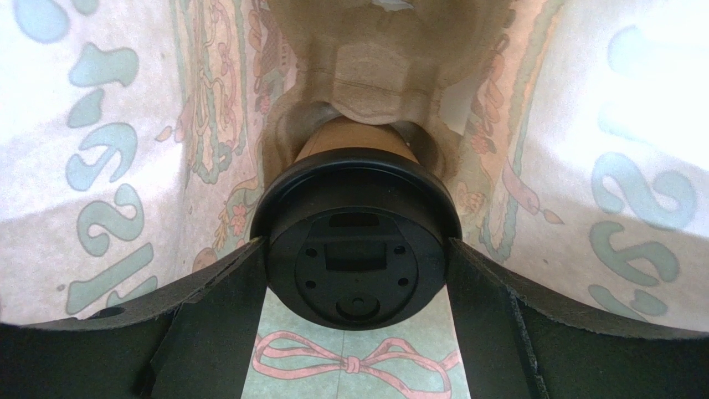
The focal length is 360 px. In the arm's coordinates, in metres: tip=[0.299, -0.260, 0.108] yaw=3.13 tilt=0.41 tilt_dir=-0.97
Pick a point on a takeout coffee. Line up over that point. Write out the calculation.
Takeout coffee: pixel (356, 250)
Where the gripper would land: (357, 248)
Gap right in the image ≈ 0.003 m
Gap up in the image ≈ 0.009 m
Image right, in the arm's axes = (cos(yaw), sin(yaw)) = (cos(3.13), sin(3.13)) = (-1.000, 0.012)
Image up, in the arm's axes = (-sin(yaw), cos(yaw)) = (-0.012, -1.000)
Move = gap right × image right + gap up × image up = 0.003 × (-1.000, 0.012) + 0.009 × (-0.012, -1.000) = (-0.003, -0.009) m
New position = tip + move = (0.299, -0.260) + (-0.003, -0.009) = (0.296, -0.269) m
Distance to move = √((-0.003)² + (-0.009)²) = 0.009 m
Lined up before moving (within 0.02 m)? 0.009 < 0.02, so yes
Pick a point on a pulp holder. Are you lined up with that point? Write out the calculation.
Pulp holder: pixel (374, 74)
Where the gripper would land: (357, 248)
Gap right in the image ≈ -0.009 m (measured parallel to the ground, though from here the point appears right of the landing spot)
Gap up in the image ≈ 0.056 m
Image right, in the arm's axes = (cos(yaw), sin(yaw)) = (cos(3.13), sin(3.13)) = (-1.000, 0.012)
Image up, in the arm's axes = (-sin(yaw), cos(yaw)) = (-0.012, -1.000)
Move = gap right × image right + gap up × image up = -0.009 × (-1.000, 0.012) + 0.056 × (-0.012, -1.000) = (0.008, -0.056) m
New position = tip + move = (0.299, -0.260) + (0.008, -0.056) = (0.307, -0.316) m
Distance to move = √(0.008² + (-0.056)²) = 0.057 m
Lined up (within 0.02 m)? 0.057 ≥ 0.02, so no
